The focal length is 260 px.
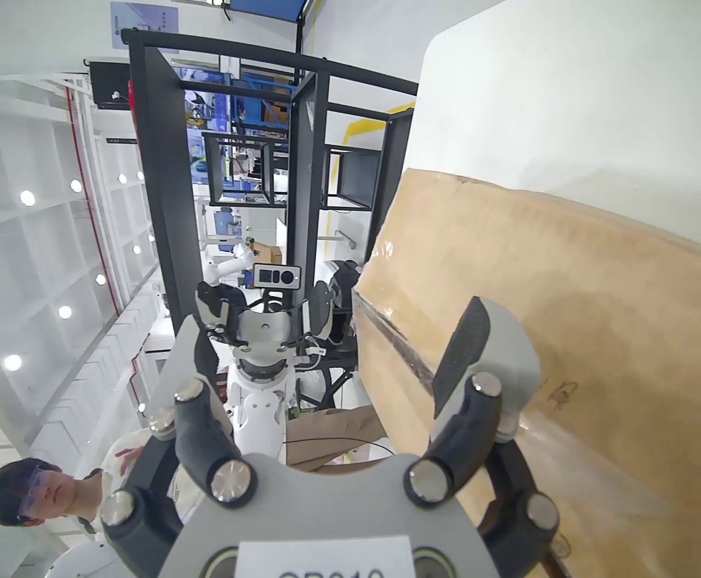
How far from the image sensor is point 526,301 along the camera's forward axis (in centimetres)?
12.9

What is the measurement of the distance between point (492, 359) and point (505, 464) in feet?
0.096

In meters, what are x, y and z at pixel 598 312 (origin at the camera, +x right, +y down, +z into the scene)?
(0.104, 0.010, 0.102)

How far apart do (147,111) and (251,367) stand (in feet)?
1.576

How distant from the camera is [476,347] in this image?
0.080m

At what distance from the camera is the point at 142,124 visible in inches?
17.41

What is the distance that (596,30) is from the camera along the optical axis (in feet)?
0.669

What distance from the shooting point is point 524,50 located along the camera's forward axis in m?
0.275

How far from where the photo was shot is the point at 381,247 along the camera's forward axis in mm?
251

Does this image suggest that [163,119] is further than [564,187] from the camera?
Yes

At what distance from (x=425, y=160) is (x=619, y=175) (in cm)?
29.8

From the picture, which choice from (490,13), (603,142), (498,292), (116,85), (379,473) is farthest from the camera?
(116,85)

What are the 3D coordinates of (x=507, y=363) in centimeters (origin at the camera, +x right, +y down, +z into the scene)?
(4.6, 2.1, 7.3)

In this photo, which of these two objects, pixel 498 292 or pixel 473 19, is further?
pixel 473 19

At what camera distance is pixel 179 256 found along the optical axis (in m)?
0.599

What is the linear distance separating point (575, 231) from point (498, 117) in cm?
30.2

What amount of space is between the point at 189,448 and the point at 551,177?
14.28 inches

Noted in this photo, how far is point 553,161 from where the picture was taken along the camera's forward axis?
0.857 feet

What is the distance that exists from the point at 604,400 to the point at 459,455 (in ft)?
0.284

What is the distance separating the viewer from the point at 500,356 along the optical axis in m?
0.075

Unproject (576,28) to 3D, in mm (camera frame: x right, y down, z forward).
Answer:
(231, -256, 219)

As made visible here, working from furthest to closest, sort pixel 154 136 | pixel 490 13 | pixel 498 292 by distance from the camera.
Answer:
pixel 154 136 → pixel 490 13 → pixel 498 292

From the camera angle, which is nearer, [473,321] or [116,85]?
[473,321]
